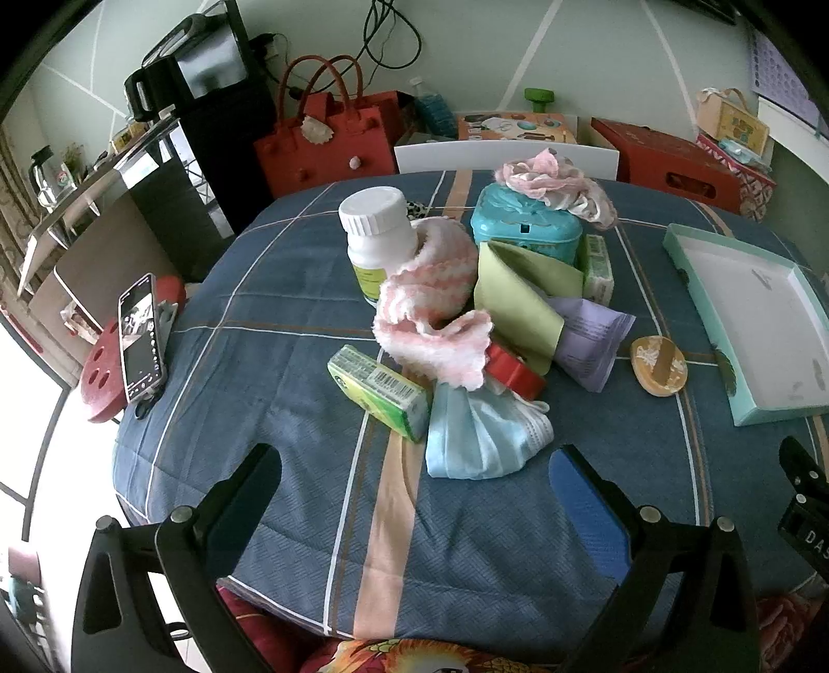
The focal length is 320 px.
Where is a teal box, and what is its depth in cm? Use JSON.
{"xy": [523, 228], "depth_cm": 20.0}
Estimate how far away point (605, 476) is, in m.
0.165
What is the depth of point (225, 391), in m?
0.260
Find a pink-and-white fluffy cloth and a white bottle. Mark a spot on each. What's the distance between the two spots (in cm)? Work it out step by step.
Pink-and-white fluffy cloth: pixel (432, 310), depth ~ 20.7 cm
White bottle: pixel (381, 233), depth ~ 22.2 cm
Difference across the image ~ 7.1 cm
Depth difference = 22.2 - 20.7 = 1.5 cm
Distance = sqrt(difference across the image**2 + depth difference**2) = sqrt(7.1**2 + 1.5**2) = 7.3 cm
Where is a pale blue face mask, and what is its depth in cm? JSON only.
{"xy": [479, 440], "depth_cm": 18.1}
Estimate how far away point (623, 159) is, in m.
0.446
